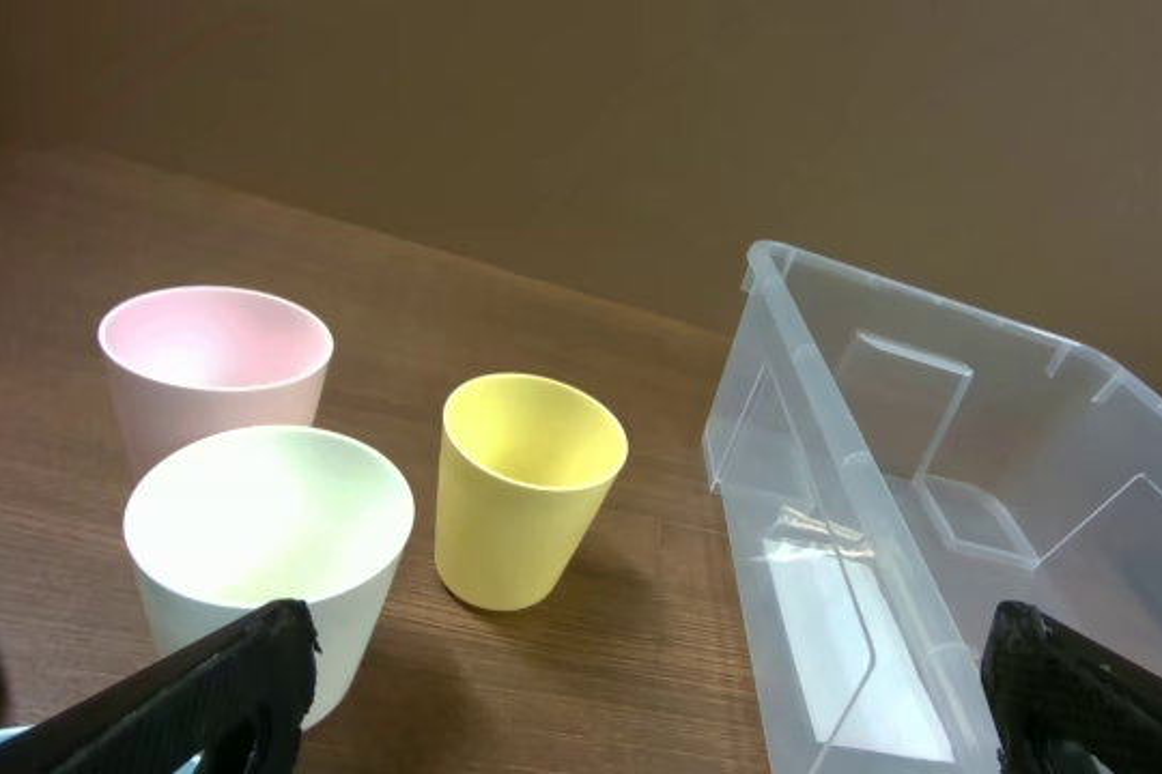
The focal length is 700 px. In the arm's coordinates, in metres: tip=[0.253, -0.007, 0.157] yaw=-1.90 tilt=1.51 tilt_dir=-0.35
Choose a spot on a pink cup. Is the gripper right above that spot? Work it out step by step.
Pink cup: at (218, 351)
Spot straight below the gripper: below the picture
Offset right in the picture ≈ -0.159 m
Offset up in the picture ≈ 0.202 m
Picture right, in the arm's axes = (cos(yaw), sin(yaw)) = (cos(-1.90), sin(-1.90)) = (-0.323, -0.946)
Picture up, in the arm's axes = (-sin(yaw), cos(yaw)) = (0.946, -0.323)
Move = offset right × picture right + offset up × picture up = -0.159 × (-0.323, -0.946) + 0.202 × (0.946, -0.323) = (0.242, 0.085) m
Goal = tip + move = (0.253, -0.007) + (0.242, 0.085) = (0.495, 0.078) m
Distance to move = √(0.242² + 0.085²) = 0.256 m
Lined up (within 0.02 m)? 0.256 ≥ 0.02, so no
